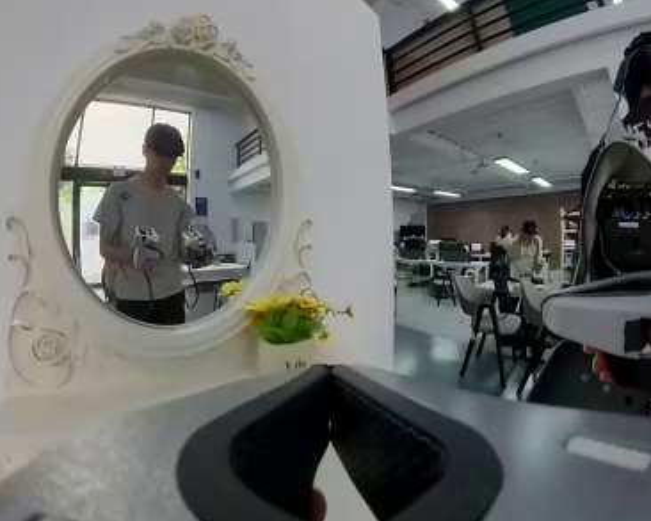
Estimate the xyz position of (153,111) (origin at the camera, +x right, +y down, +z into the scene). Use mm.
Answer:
(-355, -302, 447)

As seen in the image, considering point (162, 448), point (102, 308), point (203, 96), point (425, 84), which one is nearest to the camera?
point (162, 448)

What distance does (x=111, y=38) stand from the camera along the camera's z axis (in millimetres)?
329

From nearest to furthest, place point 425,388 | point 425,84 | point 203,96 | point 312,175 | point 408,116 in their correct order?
1. point 425,388
2. point 203,96
3. point 312,175
4. point 425,84
5. point 408,116

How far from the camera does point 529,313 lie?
1626mm

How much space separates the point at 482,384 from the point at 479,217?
399.8 centimetres

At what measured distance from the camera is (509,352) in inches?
90.26

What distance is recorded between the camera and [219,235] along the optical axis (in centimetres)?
56.4

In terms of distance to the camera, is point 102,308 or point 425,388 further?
point 102,308

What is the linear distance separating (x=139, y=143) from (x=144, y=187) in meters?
0.092

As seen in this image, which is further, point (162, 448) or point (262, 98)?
point (262, 98)

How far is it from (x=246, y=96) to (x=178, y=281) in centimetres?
44.2

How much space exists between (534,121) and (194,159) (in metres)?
3.907

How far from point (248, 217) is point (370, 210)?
1.289 feet

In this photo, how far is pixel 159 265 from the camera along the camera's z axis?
1.622 ft

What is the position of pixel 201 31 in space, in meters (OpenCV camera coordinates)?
(-0.263, -0.480, 0.421)

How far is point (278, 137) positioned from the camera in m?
0.577

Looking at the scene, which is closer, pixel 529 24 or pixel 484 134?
pixel 529 24

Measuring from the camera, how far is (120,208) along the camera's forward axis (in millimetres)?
439

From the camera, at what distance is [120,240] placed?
0.444 meters

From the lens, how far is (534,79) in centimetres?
163.1

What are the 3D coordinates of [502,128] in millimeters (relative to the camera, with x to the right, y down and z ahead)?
(2396, -1736, 2978)

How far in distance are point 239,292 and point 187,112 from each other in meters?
0.412
